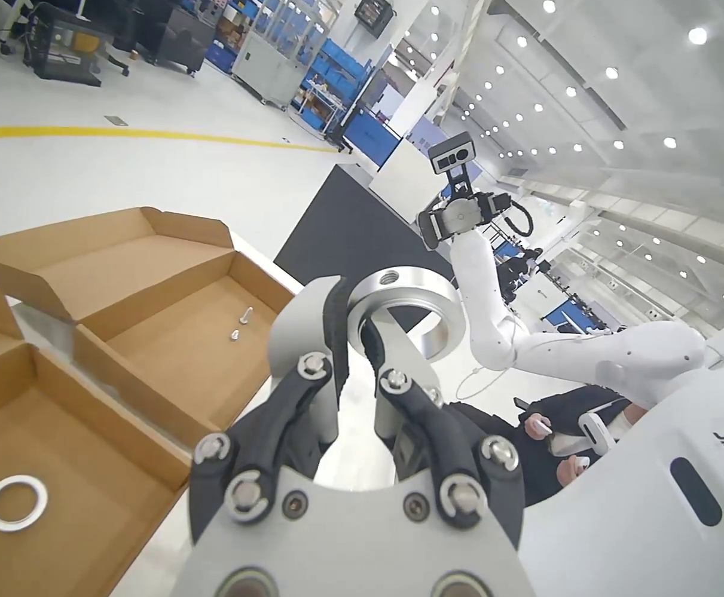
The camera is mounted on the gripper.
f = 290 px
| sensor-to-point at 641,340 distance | 43 cm |
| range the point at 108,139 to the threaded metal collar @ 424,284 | 264 cm |
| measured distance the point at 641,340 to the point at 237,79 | 676 cm |
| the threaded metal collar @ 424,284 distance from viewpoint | 11 cm |
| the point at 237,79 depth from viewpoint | 508 cm |
